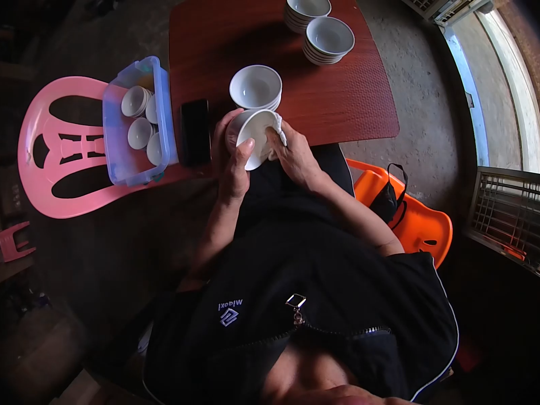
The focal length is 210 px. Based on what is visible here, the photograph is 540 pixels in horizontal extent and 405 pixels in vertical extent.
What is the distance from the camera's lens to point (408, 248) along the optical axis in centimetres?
63.7

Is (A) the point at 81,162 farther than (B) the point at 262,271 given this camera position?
Yes

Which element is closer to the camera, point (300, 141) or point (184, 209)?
point (300, 141)

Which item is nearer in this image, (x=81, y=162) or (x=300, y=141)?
(x=300, y=141)

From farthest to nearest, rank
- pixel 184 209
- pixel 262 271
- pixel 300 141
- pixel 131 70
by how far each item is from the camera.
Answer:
pixel 184 209
pixel 131 70
pixel 300 141
pixel 262 271

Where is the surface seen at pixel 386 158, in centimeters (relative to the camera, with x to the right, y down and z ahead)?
(62.6, -22.8, 96.4)

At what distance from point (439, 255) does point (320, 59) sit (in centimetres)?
70.7

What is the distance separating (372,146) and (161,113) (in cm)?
96.5

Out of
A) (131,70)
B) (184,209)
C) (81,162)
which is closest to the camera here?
(131,70)

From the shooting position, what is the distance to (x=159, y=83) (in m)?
0.389

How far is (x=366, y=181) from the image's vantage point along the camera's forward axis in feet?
2.349

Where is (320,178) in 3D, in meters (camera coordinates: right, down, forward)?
(0.082, -0.038, 0.329)

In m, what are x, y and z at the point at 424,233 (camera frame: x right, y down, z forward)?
(0.578, 0.119, 0.613)

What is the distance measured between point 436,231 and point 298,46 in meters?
0.739

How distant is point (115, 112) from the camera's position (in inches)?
18.10

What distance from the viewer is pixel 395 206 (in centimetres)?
67.4

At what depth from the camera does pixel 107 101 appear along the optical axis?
1.383 feet

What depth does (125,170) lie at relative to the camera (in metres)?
0.494

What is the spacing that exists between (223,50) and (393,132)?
47.8cm

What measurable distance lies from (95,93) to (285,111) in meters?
0.584

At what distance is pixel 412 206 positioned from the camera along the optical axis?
0.699 metres

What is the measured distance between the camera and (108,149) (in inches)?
17.42

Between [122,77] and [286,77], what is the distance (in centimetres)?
47.8
